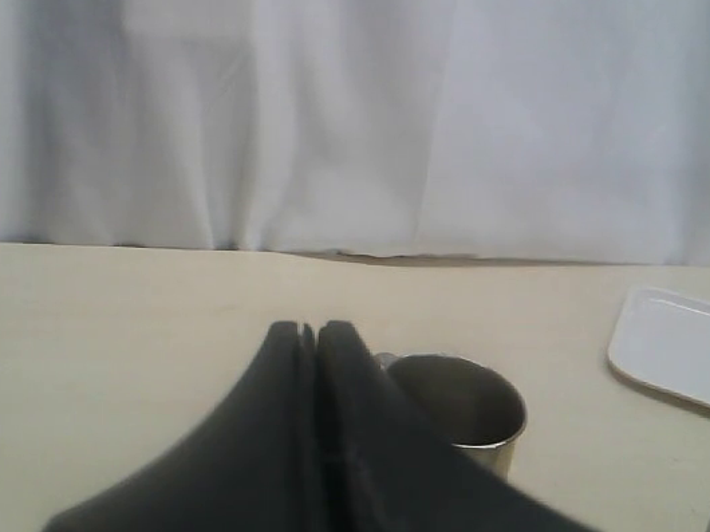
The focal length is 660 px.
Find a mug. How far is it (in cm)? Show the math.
Location: (466, 400)
Edges: (403, 355), (515, 439)
Size in pixels = sqrt((515 - 403)^2 + (439 - 355)^2) = 140 px
Real size: about 8.1 cm
Depth = focal length * real size / size in pixels = 660 * 8.1 / 140 = 38.2 cm
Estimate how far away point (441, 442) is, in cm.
7.7
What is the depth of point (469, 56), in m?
0.656
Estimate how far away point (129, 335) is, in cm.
55.3
